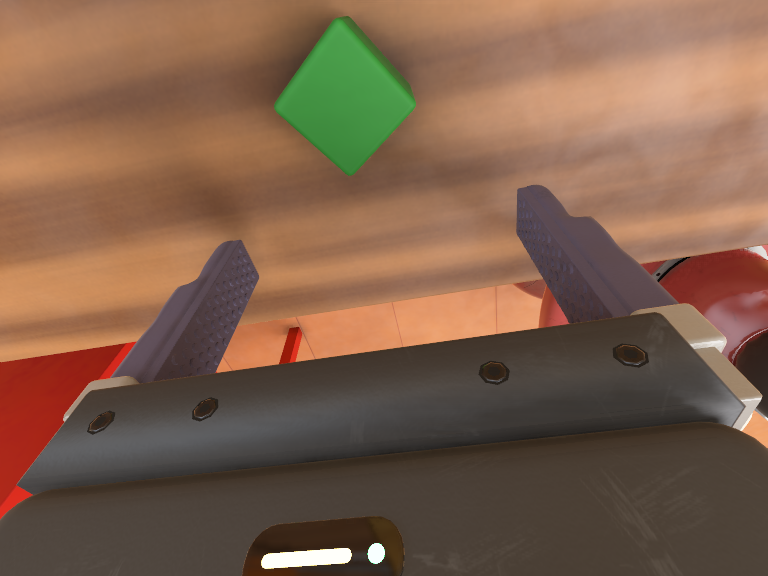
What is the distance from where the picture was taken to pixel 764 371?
40.1 centimetres

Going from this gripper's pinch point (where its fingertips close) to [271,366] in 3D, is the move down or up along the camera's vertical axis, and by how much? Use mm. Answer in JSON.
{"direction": "down", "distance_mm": 37}

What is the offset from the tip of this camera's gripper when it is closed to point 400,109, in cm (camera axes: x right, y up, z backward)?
(0.7, 3.3, 4.0)

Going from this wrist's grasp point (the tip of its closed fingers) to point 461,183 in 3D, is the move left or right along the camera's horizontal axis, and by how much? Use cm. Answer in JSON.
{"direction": "right", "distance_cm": 3.6}

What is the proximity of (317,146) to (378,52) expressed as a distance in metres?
0.036

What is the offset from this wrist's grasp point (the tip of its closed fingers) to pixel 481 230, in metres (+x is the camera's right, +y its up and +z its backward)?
(0.048, 0.006, -0.021)

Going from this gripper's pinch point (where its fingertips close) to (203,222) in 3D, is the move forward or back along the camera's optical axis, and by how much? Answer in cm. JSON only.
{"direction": "forward", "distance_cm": 1.9}

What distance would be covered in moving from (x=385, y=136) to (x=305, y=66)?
0.098 feet

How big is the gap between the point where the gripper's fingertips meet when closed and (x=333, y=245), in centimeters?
3.4

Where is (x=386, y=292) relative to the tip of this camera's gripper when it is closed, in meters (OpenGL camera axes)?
(0.004, -0.024, -0.043)

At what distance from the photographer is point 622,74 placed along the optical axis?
0.133 m

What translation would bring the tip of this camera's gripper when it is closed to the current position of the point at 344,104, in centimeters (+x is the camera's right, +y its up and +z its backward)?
(-0.9, 3.4, 4.1)

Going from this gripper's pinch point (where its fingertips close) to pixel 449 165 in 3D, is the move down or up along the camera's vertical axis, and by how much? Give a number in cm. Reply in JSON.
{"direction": "up", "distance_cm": 3.0}

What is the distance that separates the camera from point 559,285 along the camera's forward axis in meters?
0.109

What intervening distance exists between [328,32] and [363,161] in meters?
0.036

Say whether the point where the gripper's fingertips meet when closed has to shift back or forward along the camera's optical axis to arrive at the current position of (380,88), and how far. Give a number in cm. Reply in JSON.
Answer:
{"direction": "back", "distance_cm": 4.3}

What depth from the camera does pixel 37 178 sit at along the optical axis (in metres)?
0.157

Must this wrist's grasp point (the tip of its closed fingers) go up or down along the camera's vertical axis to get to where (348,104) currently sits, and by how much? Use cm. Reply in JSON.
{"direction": "up", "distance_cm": 3.4}

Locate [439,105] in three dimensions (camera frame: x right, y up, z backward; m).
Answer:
(0.021, 0.070, -0.140)

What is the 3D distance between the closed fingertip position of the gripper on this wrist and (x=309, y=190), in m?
0.038
